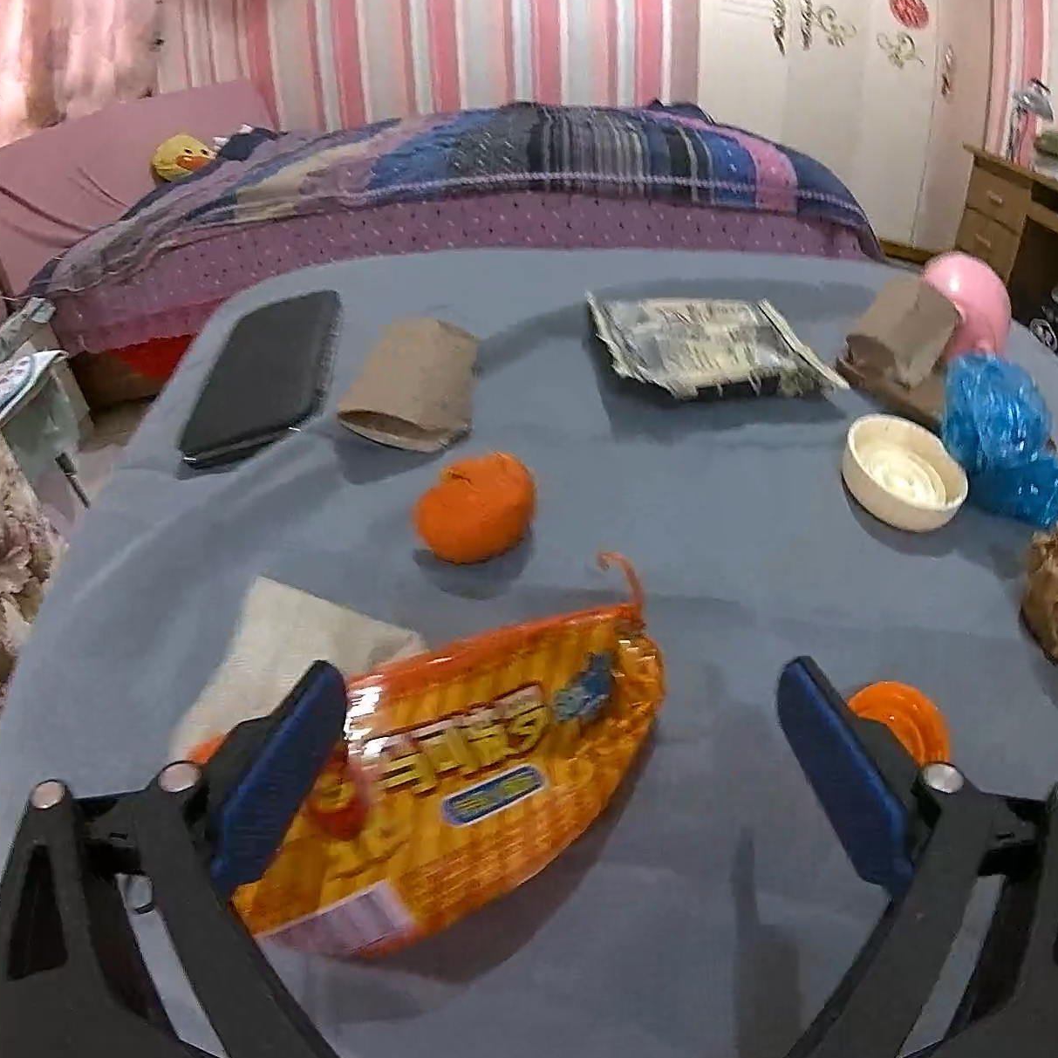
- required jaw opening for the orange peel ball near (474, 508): 4cm
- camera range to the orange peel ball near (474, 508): 18cm
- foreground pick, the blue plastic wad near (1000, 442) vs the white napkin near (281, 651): the white napkin
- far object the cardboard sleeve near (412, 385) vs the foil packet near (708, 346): the foil packet
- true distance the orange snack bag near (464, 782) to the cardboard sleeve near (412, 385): 16cm
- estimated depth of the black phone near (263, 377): 25cm
